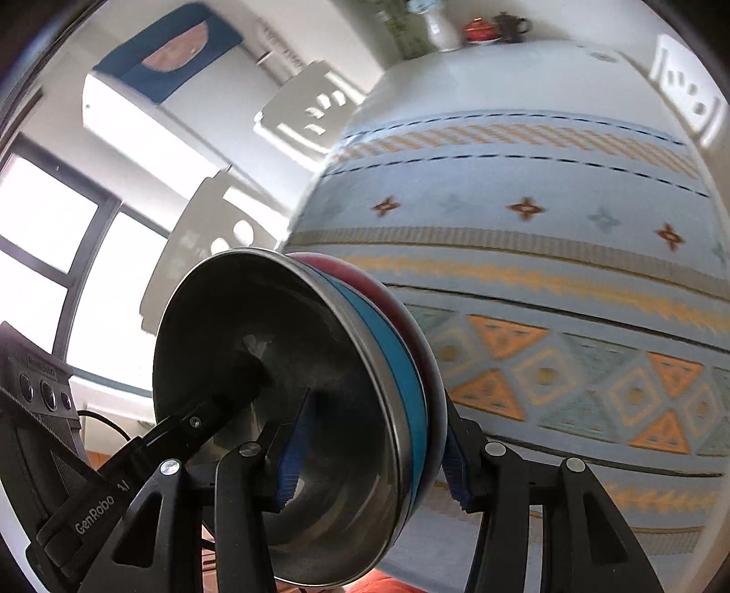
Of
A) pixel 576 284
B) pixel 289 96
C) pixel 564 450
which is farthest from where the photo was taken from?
pixel 289 96

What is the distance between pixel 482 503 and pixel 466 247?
0.282 m

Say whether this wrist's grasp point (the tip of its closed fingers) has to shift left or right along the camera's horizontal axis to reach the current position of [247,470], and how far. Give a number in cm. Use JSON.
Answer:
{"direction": "left", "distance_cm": 3.3}

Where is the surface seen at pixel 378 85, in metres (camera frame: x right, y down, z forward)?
(0.029, -0.696, 0.598)

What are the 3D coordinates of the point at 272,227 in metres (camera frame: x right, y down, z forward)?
(-0.209, -0.212, 0.565)

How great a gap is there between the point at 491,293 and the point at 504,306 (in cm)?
2.0

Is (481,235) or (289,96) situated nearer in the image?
(481,235)

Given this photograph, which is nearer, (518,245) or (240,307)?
(240,307)

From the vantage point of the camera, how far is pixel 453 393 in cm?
25.0

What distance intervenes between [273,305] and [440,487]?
0.719 feet

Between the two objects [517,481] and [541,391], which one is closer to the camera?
[517,481]

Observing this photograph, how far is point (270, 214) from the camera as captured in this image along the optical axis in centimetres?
55.6

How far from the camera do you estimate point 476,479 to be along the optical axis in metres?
0.064

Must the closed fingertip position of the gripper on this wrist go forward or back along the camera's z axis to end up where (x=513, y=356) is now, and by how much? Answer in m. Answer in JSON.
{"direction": "forward", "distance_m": 0.104}

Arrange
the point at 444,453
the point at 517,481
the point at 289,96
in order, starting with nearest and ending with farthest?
the point at 517,481, the point at 444,453, the point at 289,96

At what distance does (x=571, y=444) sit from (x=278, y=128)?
76.5 centimetres

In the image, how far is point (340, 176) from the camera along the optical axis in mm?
468

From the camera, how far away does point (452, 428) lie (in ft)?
0.273

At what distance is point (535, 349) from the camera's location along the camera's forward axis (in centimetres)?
22.4

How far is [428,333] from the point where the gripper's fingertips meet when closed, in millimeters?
169

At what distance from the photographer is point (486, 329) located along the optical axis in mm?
254

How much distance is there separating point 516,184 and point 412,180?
15.3 cm

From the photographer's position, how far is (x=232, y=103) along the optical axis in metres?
0.759

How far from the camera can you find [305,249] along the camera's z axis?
0.432 meters

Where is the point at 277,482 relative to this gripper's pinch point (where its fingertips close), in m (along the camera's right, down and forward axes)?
(-0.025, 0.005, -0.067)

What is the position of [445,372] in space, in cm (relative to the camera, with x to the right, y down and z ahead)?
(7.4, 4.7, 26.1)

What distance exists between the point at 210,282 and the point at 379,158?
17.28 inches
